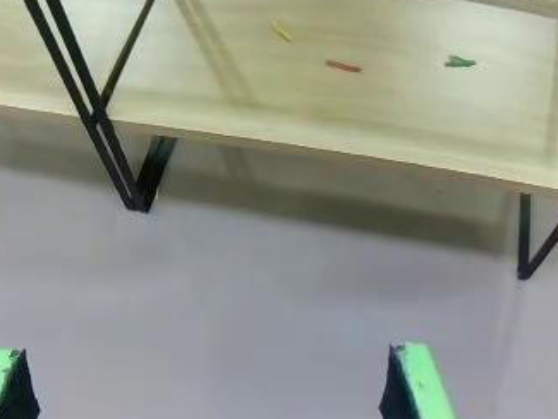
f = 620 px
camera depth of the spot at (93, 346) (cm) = 57.2
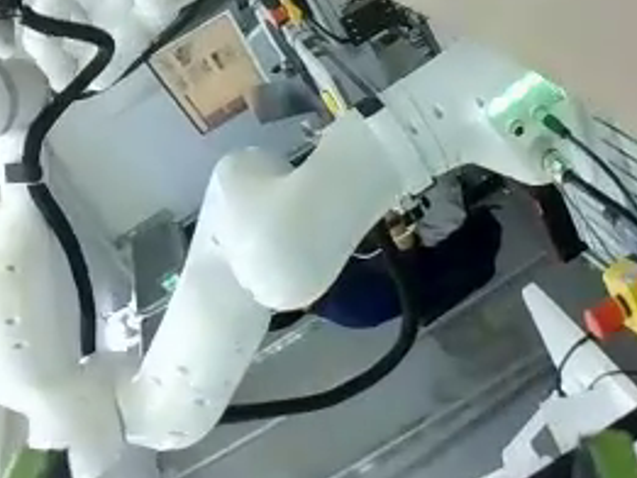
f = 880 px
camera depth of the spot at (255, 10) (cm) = 278.9
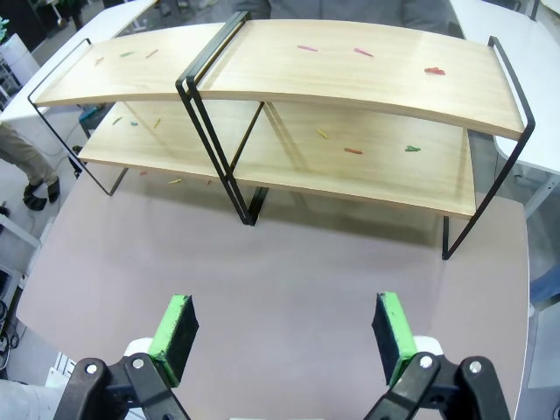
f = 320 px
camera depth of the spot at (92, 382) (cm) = 8.3
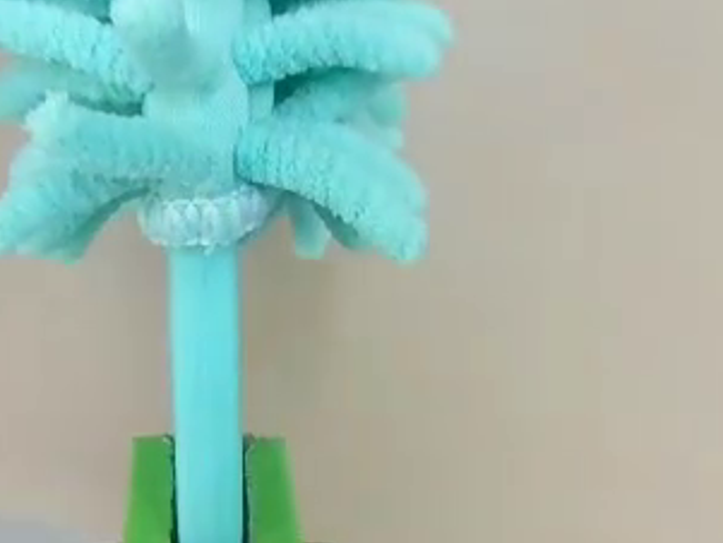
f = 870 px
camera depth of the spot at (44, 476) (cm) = 30.0
